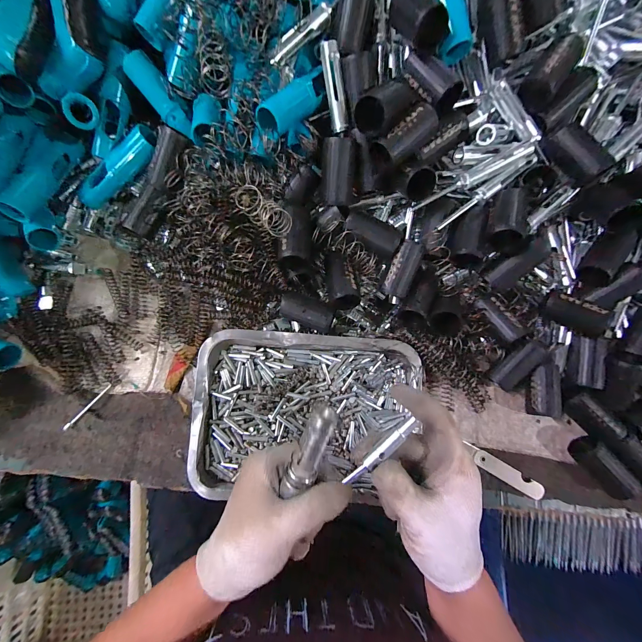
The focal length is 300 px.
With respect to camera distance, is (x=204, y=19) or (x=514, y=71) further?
(x=514, y=71)

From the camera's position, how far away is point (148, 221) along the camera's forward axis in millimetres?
327

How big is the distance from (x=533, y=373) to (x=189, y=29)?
0.522 m

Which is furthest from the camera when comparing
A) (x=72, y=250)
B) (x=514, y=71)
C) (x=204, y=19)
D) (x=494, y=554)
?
(x=494, y=554)

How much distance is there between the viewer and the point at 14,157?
12.62 inches

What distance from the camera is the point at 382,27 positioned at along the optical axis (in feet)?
1.054

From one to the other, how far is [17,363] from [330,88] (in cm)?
44.9

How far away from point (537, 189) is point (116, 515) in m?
0.901

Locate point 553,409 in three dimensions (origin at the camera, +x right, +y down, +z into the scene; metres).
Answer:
(0.267, 0.104, 0.344)

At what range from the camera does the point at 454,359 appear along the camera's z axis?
36.9cm

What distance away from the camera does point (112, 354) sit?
35.9 centimetres

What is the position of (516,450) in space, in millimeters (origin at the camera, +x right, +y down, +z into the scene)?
(232, 156, 353)

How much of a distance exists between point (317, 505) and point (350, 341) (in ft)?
0.591

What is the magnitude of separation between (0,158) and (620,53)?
0.661m

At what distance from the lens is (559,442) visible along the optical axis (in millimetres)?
363

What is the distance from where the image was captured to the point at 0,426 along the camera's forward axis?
331 mm

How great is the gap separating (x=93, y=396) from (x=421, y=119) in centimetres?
47.0

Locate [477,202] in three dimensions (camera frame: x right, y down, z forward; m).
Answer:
(0.172, -0.128, 0.335)

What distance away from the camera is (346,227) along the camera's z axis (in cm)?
31.8

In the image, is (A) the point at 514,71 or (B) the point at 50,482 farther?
(B) the point at 50,482

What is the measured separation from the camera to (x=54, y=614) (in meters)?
0.756

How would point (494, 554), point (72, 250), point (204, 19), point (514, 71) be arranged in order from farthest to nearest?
point (494, 554), point (72, 250), point (514, 71), point (204, 19)

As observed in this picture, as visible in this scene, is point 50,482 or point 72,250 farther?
point 50,482
